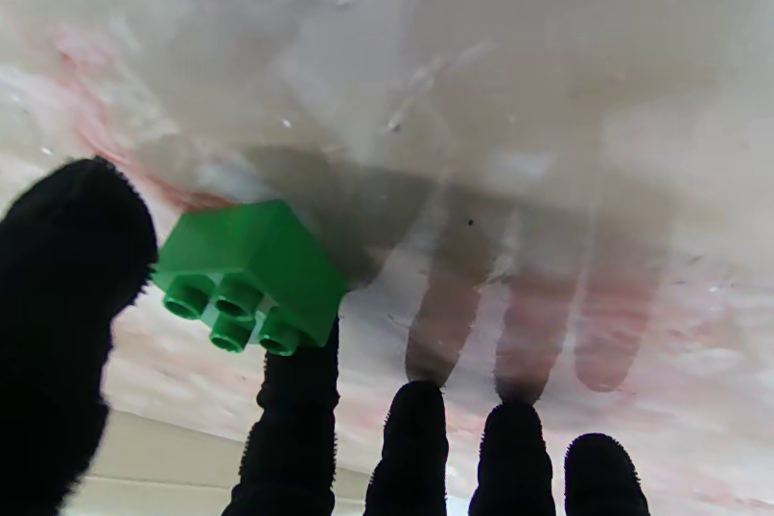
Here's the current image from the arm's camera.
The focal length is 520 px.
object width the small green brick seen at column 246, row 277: 4.2 cm
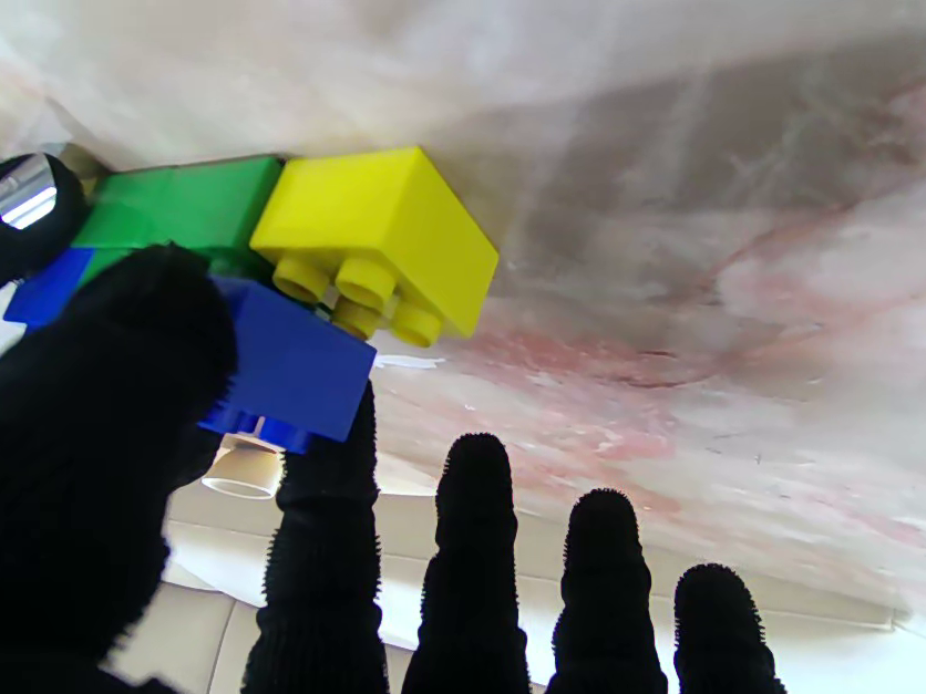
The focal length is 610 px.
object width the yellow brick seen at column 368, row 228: 4.4 cm
